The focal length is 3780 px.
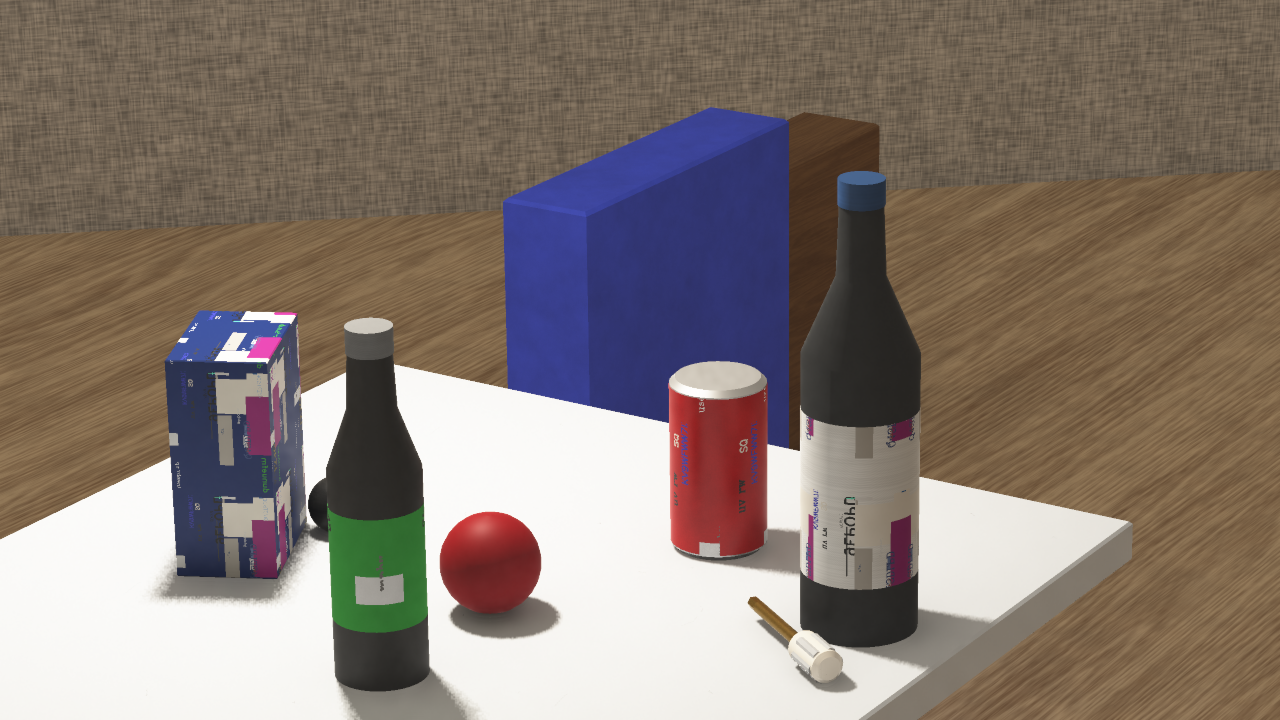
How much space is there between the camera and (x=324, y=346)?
541.6 centimetres

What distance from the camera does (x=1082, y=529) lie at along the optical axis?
2.595m

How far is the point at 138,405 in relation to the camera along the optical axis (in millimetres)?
5197

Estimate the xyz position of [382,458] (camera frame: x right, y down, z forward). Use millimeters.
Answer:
(-157, 60, 2314)

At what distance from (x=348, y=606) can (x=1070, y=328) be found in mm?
3208

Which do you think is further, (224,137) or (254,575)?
(224,137)

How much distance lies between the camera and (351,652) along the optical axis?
2.356 m

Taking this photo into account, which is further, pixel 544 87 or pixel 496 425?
pixel 544 87

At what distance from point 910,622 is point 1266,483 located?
8.273 ft

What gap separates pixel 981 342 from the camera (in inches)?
212.40

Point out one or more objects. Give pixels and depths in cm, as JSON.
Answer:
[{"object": "screwdriver", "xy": [803, 646], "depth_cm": 236.6}, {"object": "ball", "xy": [490, 562], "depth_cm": 243.4}]

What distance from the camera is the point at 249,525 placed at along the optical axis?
2.519m

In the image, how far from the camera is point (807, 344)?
237.8cm

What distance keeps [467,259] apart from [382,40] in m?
0.389

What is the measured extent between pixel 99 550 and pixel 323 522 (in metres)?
0.154

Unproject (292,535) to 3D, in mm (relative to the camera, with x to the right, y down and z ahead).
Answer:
(-237, 119, 2576)

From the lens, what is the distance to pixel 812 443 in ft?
7.820

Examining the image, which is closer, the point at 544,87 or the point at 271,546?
the point at 271,546
